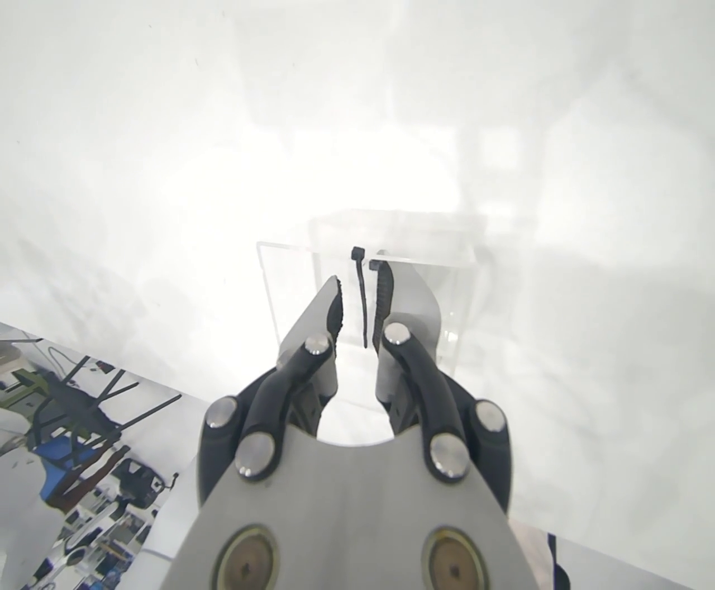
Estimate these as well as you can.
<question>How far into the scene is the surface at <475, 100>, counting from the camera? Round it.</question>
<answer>Roughly 10 centimetres</answer>
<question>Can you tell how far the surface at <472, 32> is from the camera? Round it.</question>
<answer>Roughly 9 centimetres</answer>
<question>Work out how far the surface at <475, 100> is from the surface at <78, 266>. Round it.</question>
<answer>Roughly 37 centimetres</answer>
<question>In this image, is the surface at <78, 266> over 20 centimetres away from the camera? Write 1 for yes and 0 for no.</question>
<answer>1</answer>
